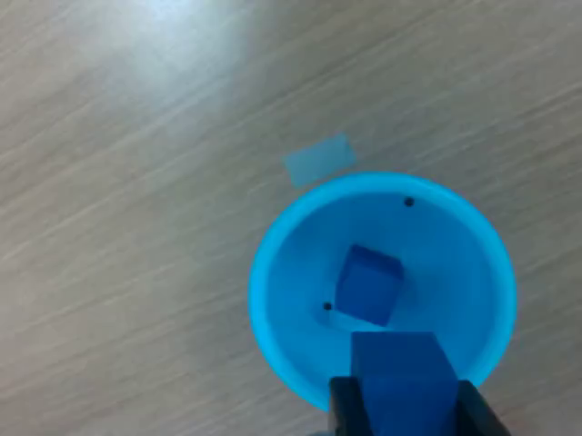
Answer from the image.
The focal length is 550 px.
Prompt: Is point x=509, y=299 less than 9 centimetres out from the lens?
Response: no

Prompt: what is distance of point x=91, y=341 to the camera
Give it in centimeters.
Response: about 30.4 centimetres

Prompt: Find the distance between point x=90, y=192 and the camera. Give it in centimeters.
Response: about 28.5 centimetres

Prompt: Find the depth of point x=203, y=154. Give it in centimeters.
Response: about 27.7 centimetres

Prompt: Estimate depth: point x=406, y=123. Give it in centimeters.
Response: about 26.7 centimetres

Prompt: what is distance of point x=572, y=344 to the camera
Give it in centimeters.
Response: about 28.6 centimetres

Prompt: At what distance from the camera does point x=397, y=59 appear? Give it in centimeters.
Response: about 26.1 centimetres

